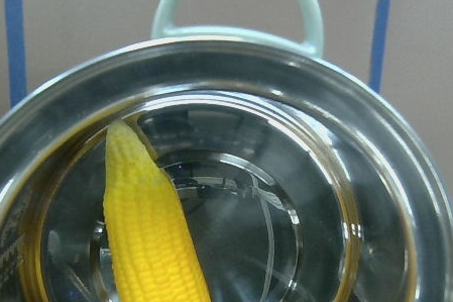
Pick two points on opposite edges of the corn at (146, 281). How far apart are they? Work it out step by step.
Real size ≈ 4.4 cm
Opposite edges: (117, 289), (200, 267)
Size in the image = √((200 − 117)² + (289 − 267)²) = 86 px
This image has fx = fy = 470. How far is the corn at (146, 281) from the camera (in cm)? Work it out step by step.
Distance from the camera = focal length × real size ÷ size in the image = 470 × 4.4 ÷ 86 = 24.0 cm
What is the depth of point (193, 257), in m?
0.251
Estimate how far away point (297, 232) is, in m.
0.296
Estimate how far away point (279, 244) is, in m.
0.302
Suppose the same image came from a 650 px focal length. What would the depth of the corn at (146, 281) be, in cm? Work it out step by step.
Distance from the camera = focal length × real size ÷ size in the image = 650 × 4.4 ÷ 86 = 33.3 cm
